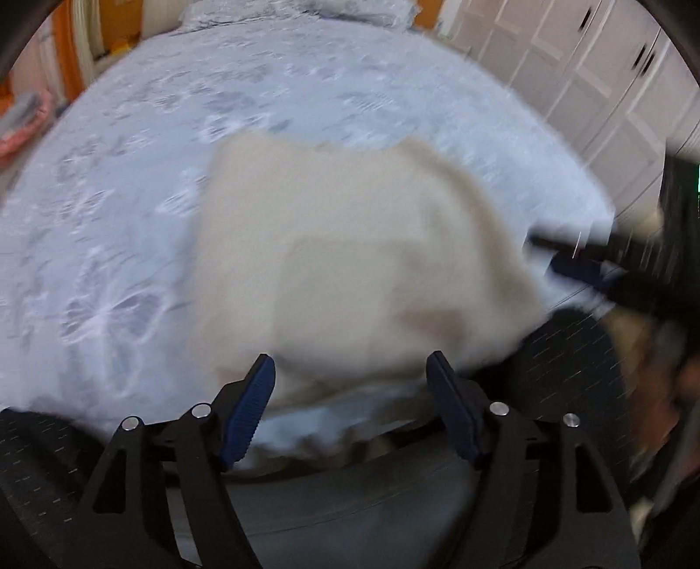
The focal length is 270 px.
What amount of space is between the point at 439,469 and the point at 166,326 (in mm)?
256

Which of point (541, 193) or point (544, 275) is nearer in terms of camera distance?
point (544, 275)

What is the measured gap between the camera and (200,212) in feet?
0.805

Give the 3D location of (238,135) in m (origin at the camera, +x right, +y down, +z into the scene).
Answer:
(-0.148, -0.200, 0.300)

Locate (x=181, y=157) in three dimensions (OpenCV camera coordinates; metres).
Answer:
(-0.228, -0.174, 0.286)

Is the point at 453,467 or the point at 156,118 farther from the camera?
the point at 156,118

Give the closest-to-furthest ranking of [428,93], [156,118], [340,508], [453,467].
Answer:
1. [340,508]
2. [453,467]
3. [156,118]
4. [428,93]

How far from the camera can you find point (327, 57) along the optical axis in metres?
0.530

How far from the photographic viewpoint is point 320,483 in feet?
0.559

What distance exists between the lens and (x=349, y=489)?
0.162 m

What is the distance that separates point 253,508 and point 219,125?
1.547 ft

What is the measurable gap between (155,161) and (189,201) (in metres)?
0.124

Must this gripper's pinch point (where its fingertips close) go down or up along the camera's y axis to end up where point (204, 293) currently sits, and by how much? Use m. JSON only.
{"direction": "up", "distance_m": 0.028}

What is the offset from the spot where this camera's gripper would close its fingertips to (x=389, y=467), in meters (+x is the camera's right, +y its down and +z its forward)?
(0.032, 0.111, 0.049)

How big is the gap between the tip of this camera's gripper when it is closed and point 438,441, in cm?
14.4

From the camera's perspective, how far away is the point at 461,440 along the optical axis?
0.073 metres

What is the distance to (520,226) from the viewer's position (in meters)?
0.330

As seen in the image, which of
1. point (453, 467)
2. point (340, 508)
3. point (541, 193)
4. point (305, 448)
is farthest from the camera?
point (541, 193)

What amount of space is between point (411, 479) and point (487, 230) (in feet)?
0.818

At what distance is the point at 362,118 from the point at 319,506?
492 millimetres

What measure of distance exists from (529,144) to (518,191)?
290 millimetres

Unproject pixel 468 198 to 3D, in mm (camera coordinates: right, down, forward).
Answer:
(138, -99, 278)

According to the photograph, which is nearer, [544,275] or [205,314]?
[205,314]

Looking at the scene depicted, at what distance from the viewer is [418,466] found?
0.568 ft

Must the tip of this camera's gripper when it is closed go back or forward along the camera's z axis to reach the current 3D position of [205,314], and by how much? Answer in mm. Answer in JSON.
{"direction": "forward", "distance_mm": 66}

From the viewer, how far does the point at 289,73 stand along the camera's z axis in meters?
0.445

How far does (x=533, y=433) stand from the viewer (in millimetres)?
61
